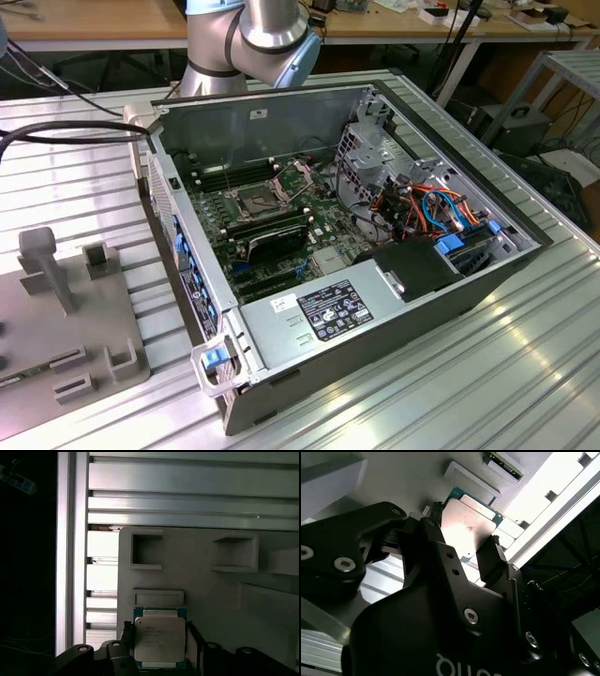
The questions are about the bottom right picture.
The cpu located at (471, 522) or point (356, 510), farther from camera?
The cpu located at (471, 522) is further.
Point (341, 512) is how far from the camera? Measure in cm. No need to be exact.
Maybe 20 cm.
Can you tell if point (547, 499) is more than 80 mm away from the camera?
yep
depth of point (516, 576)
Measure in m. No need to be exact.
Estimated at 0.12 m.
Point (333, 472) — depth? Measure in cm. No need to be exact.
It's roughly 13 cm from the lens.
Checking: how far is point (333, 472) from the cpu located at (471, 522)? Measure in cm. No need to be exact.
Approximately 10 cm.
